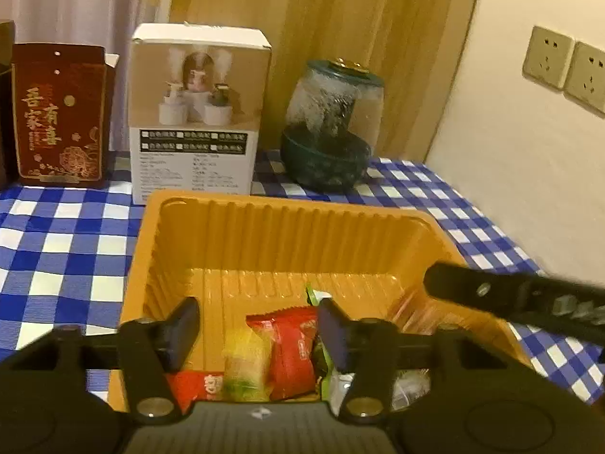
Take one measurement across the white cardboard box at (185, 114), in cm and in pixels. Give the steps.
True span ~ 13.4 cm
Opposite edges: (127, 111), (260, 120)
Apparent span = sqrt((260 - 127)**2 + (120 - 111)**2) = 133 px
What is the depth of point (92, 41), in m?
1.068
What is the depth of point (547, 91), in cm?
38.5
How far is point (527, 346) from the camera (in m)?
0.286
